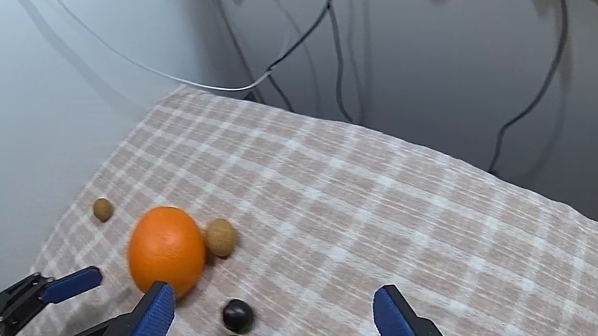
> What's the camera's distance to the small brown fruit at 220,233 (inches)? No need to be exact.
Around 9 inches
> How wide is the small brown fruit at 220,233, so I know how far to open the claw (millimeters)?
Around 28 millimeters
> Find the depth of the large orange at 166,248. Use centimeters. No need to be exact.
Around 21 centimeters
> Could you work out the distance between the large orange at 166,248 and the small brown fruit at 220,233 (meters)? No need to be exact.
Around 0.05 meters
